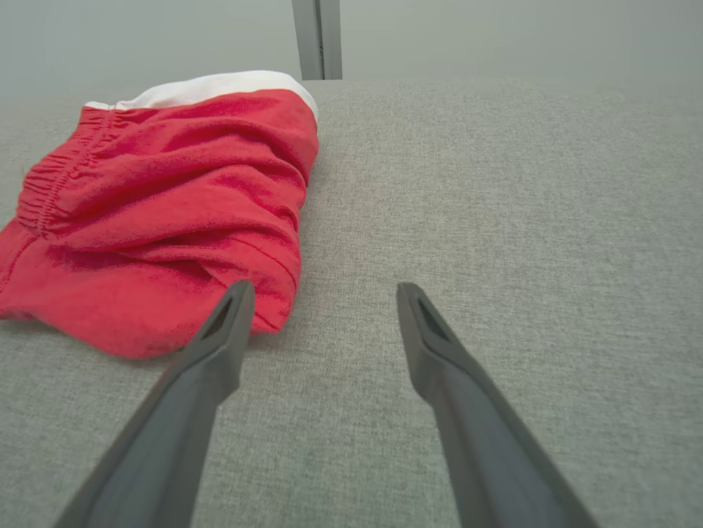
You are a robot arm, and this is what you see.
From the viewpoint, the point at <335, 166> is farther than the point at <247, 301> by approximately 14 cm.
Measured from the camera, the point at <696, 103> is 30 cm away.
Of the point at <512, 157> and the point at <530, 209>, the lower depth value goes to the point at <530, 209>.
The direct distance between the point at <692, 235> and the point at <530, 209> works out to 7 cm.
